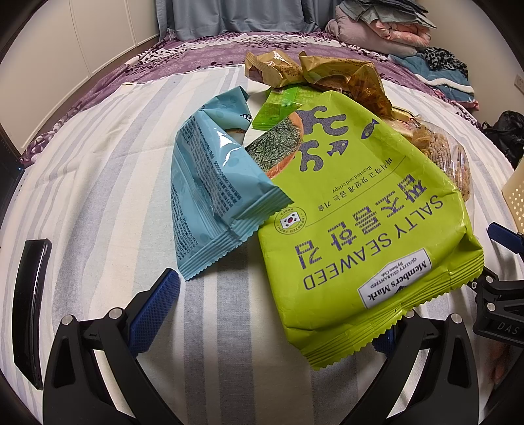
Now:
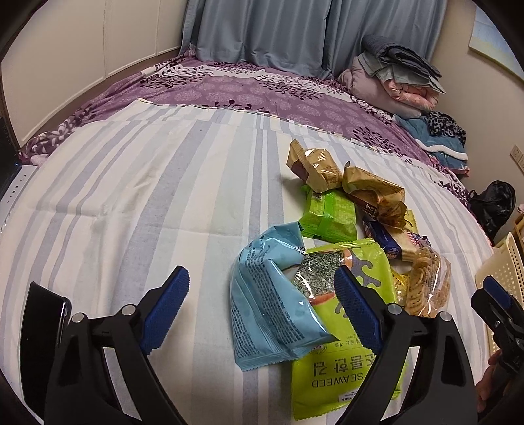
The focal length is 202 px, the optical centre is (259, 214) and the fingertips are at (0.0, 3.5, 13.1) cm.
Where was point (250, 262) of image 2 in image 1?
[184, 124]
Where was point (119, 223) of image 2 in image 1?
[89, 160]
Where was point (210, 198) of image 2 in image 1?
[172, 121]
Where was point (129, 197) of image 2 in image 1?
[101, 141]
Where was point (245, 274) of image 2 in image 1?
[180, 141]
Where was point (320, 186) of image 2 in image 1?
[276, 78]
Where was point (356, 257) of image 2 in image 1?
[303, 110]
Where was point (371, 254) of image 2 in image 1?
[322, 99]
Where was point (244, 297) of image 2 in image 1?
[179, 170]
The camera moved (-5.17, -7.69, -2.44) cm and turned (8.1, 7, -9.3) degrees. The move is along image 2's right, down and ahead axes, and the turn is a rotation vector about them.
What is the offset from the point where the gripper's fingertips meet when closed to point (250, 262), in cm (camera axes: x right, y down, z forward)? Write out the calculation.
Match in image 1: (184, 124)
Lens distortion: too large to triangulate
Depth by eye ≈ 13.5 cm
Right of the camera = (x - centre x) · depth / focal length = (250 - 259) · 13.5 / 202 = -0.6 cm
Down from the camera = (y - centre y) · depth / focal length = (262 - 214) · 13.5 / 202 = 3.2 cm
Offset = (right, down, depth) - fingertips = (-0.6, 3.2, 13.5) - (0.0, 3.5, 13.1) = (-0.6, -0.3, 0.4) cm
Is that point where the fingertips would close? yes
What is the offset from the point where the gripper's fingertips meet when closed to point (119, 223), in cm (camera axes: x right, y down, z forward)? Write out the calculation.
Match in image 1: (89, 160)
Lens distortion: too large to triangulate
Depth by eye ≈ 17.2 cm
Right of the camera ≈ -14.6 cm
Down from the camera ≈ 0.9 cm
Offset = (right, down, depth) - fingertips = (-14.6, 0.9, 17.2) - (0.0, 3.5, 13.1) = (-14.6, -2.6, 4.1) cm
Is that point where the fingertips would close? no
